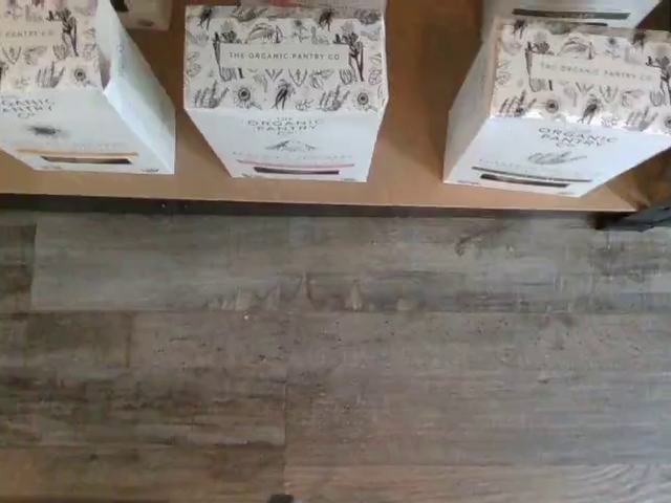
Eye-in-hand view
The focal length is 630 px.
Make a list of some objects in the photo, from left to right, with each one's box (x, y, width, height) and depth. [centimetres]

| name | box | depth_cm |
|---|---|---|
| white cardboard box | [0, 0, 175, 174] | 38.4 |
| white cardboard box | [185, 6, 203, 175] | 38.0 |
| white cardboard box | [445, 18, 226, 178] | 37.8 |

